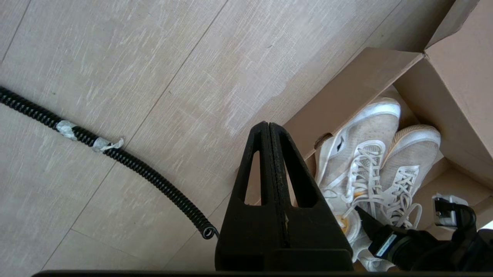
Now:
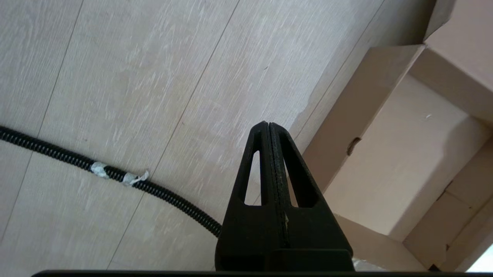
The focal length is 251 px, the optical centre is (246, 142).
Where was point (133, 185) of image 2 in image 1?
[104, 152]
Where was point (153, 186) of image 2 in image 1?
[127, 155]
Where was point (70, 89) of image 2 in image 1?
[40, 30]
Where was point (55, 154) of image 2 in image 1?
[14, 104]
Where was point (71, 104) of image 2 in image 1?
[40, 47]
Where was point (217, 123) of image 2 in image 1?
[207, 98]
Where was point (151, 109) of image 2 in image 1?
[135, 70]
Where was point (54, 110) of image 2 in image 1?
[17, 52]
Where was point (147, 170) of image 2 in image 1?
[122, 137]
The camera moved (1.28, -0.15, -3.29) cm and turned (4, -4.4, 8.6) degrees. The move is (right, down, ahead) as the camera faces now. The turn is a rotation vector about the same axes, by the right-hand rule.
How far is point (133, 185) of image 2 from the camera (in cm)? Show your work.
In image 1: (104, 152)
Lens distortion: small
With the camera's turn undone = (104, 152) rotated by (-4, 4.4, -8.6) degrees = (132, 188)
Shift in y = 188 - 185 = 3 px, too small to triangulate
Estimated depth ~ 43.5 cm
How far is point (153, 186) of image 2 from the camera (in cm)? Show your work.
In image 1: (127, 155)
Lens distortion: small
With the camera's turn undone = (127, 155) rotated by (-4, 4.4, -8.6) degrees = (153, 188)
Shift in y = 188 - 186 = 2 px, too small to triangulate
Estimated depth ~ 44.2 cm
